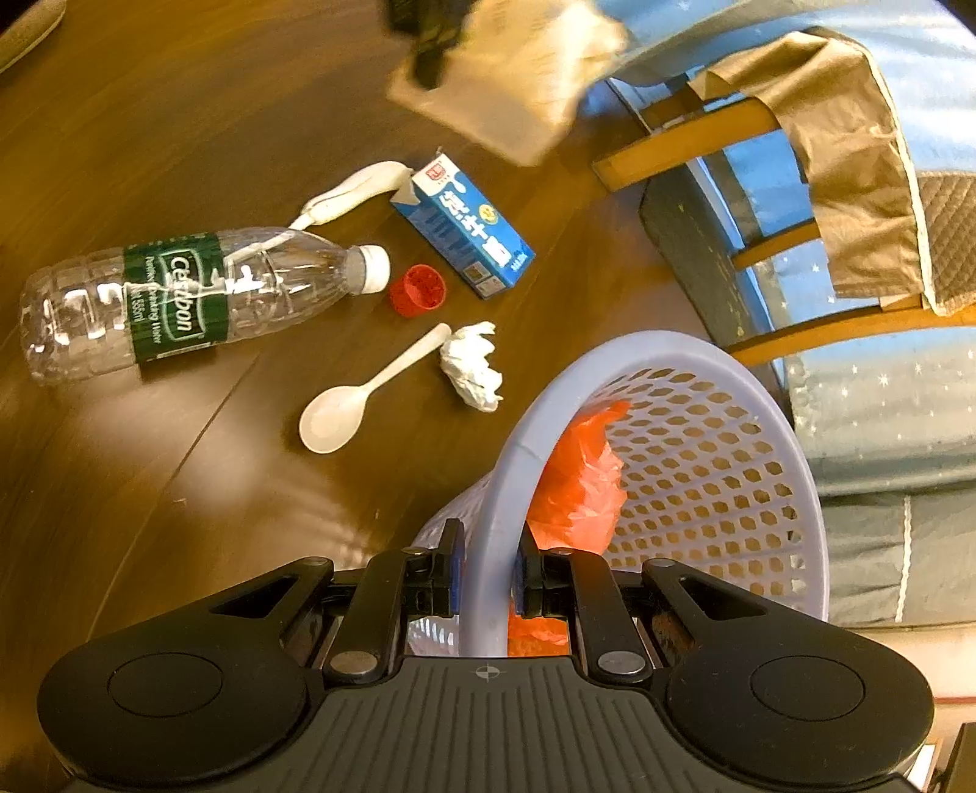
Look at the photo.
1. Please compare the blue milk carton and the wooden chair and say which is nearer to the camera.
The blue milk carton
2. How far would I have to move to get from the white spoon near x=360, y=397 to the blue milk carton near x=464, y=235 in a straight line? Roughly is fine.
0.15 meters
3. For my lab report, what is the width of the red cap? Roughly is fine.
0.04 meters
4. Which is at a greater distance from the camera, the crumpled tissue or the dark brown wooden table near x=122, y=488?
The crumpled tissue
